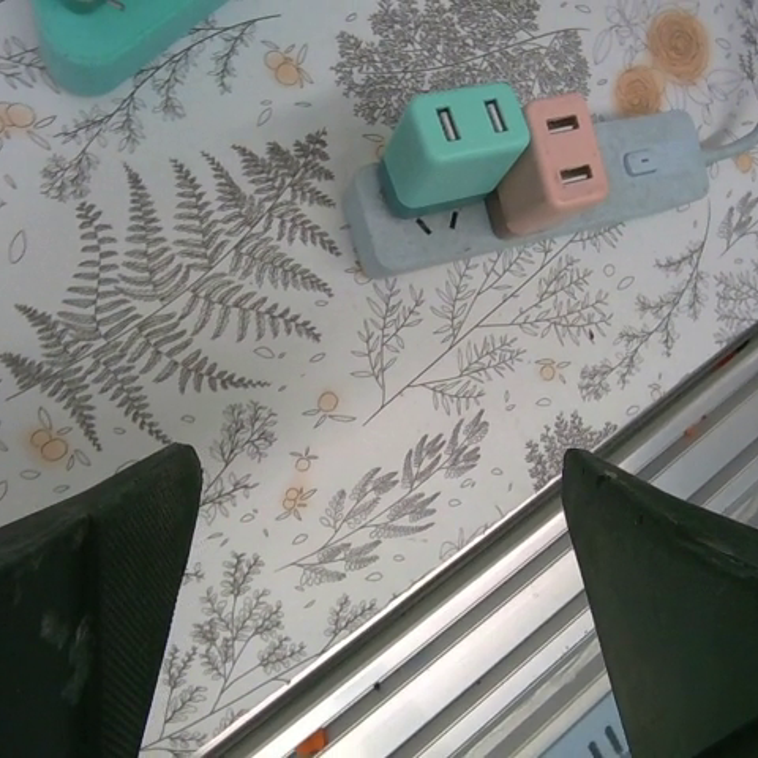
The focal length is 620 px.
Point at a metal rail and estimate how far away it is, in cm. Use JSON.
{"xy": [537, 616], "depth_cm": 28.8}
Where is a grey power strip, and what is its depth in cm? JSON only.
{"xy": [662, 160], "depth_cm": 28.4}
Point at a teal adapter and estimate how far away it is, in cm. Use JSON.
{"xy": [454, 147], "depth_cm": 20.1}
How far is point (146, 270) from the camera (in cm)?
24.2
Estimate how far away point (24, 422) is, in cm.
22.8
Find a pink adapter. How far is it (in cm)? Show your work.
Pixel: (569, 160)
Opposite edges: (525, 109), (555, 225)
Apparent size = sqrt((555 - 525)^2 + (225 - 109)^2) = 120 px
Physical size: about 4.1 cm
Distance from the camera = focal length * physical size / apparent size = 620 * 4.1 / 120 = 21.2 cm
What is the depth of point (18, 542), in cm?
8.6
